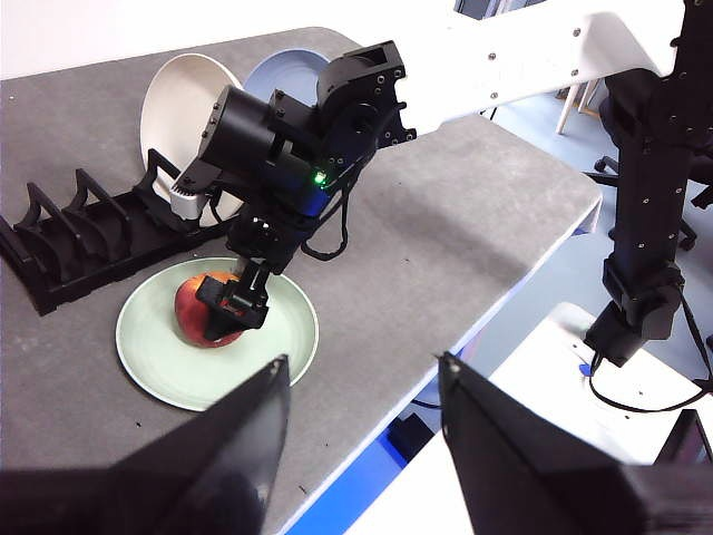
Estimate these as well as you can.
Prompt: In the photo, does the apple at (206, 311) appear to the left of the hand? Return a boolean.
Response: true

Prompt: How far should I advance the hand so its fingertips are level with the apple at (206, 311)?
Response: 12.9 inches

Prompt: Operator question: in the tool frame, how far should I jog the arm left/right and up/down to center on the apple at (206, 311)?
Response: 6.0 inches left; 5.4 inches down

